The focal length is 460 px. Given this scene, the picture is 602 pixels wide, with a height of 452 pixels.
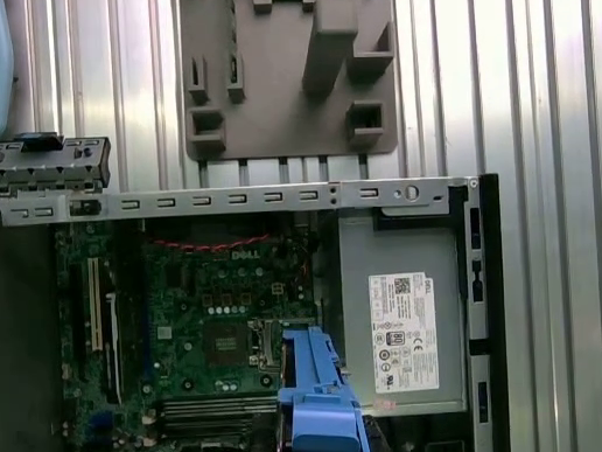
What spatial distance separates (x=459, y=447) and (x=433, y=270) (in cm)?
11.9

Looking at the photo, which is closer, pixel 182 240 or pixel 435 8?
pixel 182 240

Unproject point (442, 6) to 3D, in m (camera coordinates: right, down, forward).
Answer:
(0.143, -0.221, 0.478)

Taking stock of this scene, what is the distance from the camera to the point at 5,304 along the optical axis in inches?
12.95

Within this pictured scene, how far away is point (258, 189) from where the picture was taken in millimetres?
285

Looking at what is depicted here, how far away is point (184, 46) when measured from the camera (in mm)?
453

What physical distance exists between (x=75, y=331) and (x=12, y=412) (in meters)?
0.097

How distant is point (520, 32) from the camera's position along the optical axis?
1.576 feet

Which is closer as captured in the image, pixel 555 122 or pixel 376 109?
pixel 376 109

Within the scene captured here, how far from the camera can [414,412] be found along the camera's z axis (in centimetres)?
29.9

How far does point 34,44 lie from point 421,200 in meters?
0.407

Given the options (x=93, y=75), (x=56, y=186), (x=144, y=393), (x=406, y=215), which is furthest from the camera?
(x=93, y=75)

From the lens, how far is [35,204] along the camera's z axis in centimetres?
27.7

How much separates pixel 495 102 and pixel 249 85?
24.8 centimetres

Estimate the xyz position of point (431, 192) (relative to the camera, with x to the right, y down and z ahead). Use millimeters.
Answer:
(81, -21, 292)

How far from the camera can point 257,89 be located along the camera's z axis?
0.454m

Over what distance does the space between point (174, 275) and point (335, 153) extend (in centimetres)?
19.5

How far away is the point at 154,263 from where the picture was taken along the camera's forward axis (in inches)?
17.07

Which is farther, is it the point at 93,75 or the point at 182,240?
the point at 93,75

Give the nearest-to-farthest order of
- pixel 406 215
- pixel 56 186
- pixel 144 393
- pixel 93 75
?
pixel 406 215 → pixel 56 186 → pixel 144 393 → pixel 93 75

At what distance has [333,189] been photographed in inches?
11.34

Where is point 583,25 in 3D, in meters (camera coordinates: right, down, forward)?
(0.289, -0.204, 0.484)

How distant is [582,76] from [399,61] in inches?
7.45
